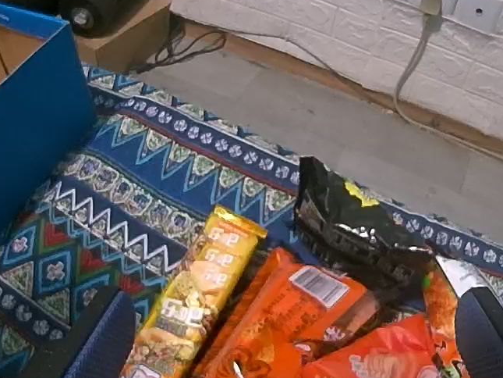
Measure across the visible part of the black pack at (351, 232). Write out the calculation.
True size ~ 10.4 cm
Endpoints: (297, 195), (423, 282)
Size in the image = sqrt((423 - 297)**2 + (282 - 195)**2) = 153 px
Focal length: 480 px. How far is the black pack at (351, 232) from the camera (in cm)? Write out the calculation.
Distance from the camera = focal length * true size / size in the image = 480 * 10.4 / 153 = 32.6 cm
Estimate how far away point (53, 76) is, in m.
0.342
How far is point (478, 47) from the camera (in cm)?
82.5
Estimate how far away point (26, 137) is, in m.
0.334
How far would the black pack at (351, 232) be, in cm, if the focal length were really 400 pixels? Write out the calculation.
Distance from the camera = focal length * true size / size in the image = 400 * 10.4 / 153 = 27.2 cm
